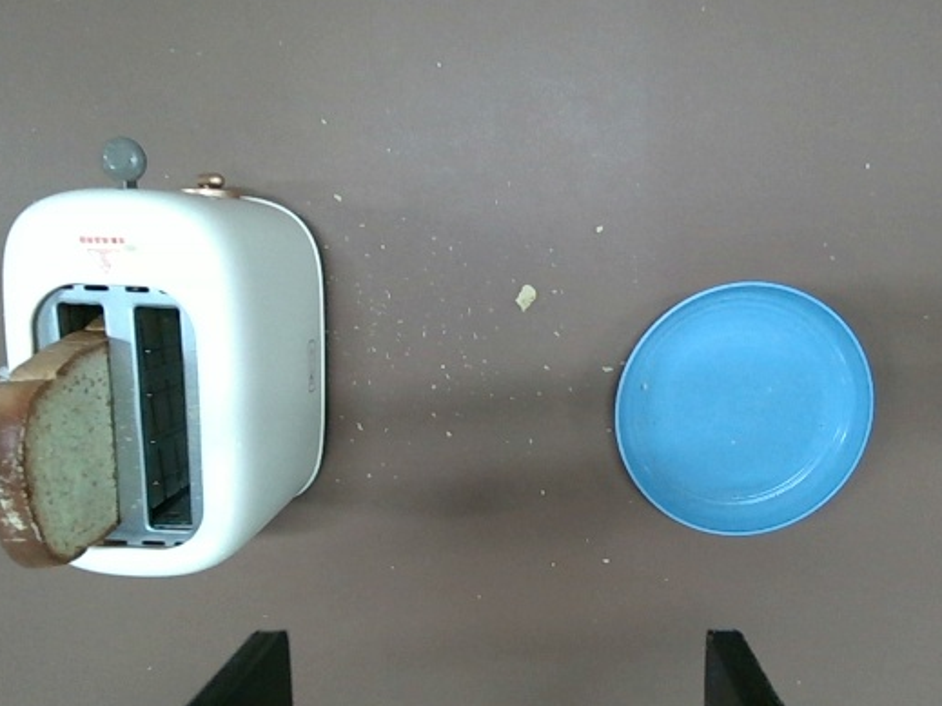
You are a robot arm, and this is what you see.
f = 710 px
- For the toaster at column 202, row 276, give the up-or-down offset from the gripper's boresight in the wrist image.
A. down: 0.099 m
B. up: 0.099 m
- B
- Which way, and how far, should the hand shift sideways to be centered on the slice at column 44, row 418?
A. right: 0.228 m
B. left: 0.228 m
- B
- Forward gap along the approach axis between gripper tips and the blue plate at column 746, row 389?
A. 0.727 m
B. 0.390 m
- B
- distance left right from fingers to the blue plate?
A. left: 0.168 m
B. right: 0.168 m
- B
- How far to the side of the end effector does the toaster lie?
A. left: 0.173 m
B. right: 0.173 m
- A
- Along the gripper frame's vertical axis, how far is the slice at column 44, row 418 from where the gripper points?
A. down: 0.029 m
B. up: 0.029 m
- B
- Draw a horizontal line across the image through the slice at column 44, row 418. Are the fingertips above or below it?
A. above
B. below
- B
